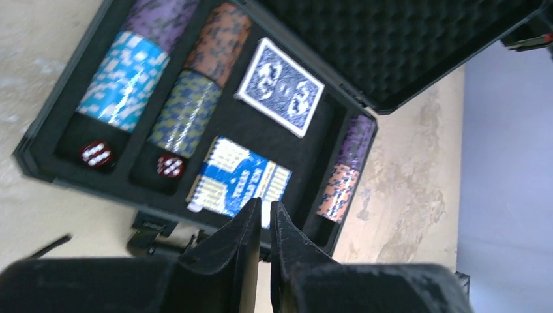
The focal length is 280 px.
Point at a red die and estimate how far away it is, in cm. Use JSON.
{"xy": [169, 163], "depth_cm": 24.6}
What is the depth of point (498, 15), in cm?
30.8
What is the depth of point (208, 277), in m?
0.04
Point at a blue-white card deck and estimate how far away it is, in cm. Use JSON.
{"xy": [279, 88], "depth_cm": 28.9}
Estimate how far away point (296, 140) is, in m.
0.32
